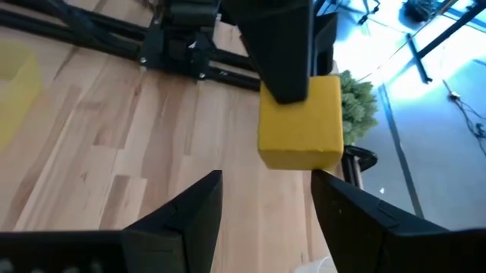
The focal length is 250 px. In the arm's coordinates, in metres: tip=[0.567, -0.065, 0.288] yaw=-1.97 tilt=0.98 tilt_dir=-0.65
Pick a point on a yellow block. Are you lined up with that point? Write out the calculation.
Yellow block: at (301, 144)
Spot straight below the gripper: (271, 179)
Gap right in the picture: about 0.003 m
Gap up in the picture: about 0.006 m
Picture right, in the arm's axes = (cos(yaw), sin(yaw)) = (cos(-1.97), sin(-1.97)) = (-0.389, -0.921)
Picture up, in the arm's axes = (-sin(yaw), cos(yaw)) = (0.921, -0.389)
Move = gap right * picture right + gap up * picture up = 0.003 * (-0.389, -0.921) + 0.006 * (0.921, -0.389) = (0.004, -0.005) m
Goal = tip + move = (0.567, -0.065) + (0.004, -0.005) = (0.571, -0.070) m
Distance to move = sqrt(0.004^2 + (-0.005)^2) = 0.006 m
Lined up (within 0.02 m)? 0.006 < 0.02, so yes
